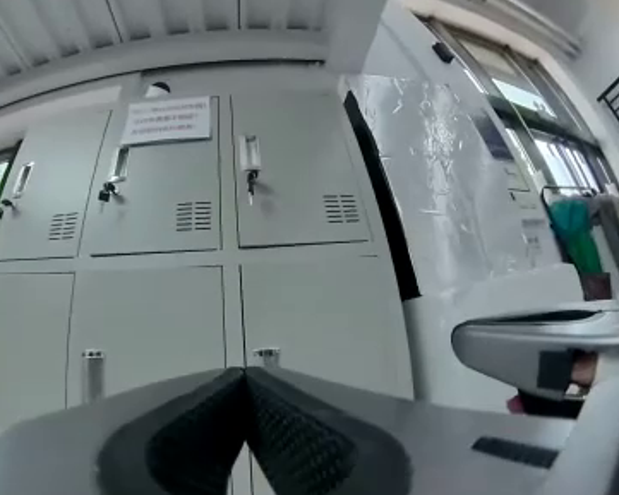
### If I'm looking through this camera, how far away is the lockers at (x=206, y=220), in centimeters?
The lockers at (x=206, y=220) sits about 44.4 cm away.

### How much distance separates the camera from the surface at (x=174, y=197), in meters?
It's 0.444 m away.

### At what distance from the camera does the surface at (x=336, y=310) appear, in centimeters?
About 44.2 cm.

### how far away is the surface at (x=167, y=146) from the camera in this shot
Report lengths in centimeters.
About 48.0 cm.

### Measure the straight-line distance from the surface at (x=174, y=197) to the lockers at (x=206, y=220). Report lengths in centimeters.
Roughly 8.4 cm.

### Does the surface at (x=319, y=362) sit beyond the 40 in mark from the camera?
No

